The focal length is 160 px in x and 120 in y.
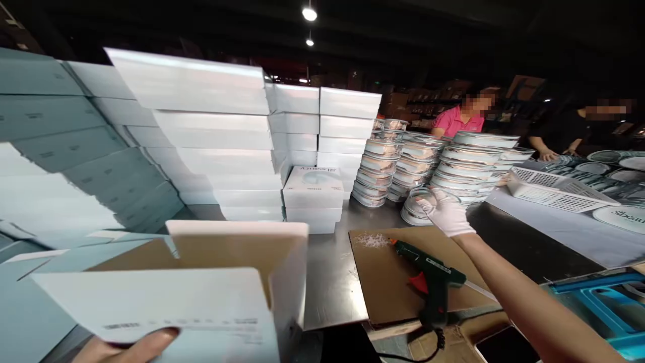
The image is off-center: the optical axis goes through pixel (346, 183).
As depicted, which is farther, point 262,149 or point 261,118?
point 262,149

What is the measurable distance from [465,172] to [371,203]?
341 millimetres

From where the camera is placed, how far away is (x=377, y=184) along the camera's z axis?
0.554m

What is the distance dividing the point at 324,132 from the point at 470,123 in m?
1.297

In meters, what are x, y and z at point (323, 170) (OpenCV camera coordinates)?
(-0.069, -0.051, 0.485)

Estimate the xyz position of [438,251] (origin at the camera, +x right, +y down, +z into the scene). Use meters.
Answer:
(0.243, 0.237, 0.419)

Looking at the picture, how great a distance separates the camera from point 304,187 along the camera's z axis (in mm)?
376

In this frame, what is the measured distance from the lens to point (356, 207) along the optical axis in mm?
680

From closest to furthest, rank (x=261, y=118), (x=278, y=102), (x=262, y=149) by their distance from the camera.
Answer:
(x=261, y=118) → (x=262, y=149) → (x=278, y=102)

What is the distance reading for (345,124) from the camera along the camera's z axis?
407 mm

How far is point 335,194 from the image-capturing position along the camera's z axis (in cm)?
37.9

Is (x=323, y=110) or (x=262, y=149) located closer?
(x=262, y=149)

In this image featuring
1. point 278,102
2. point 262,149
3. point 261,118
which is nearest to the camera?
point 261,118

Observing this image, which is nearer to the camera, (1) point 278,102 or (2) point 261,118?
(2) point 261,118

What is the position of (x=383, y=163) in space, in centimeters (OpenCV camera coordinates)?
(11.8, -8.3, 50.2)

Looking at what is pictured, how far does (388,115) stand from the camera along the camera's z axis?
5.335 metres

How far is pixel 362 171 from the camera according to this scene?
1.850 ft

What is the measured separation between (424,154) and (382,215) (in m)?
0.351

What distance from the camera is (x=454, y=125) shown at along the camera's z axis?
3.810ft

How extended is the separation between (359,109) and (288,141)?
21.8 centimetres

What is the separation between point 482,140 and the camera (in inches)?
18.26

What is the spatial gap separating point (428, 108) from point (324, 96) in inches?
233.34

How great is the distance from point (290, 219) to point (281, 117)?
0.337m
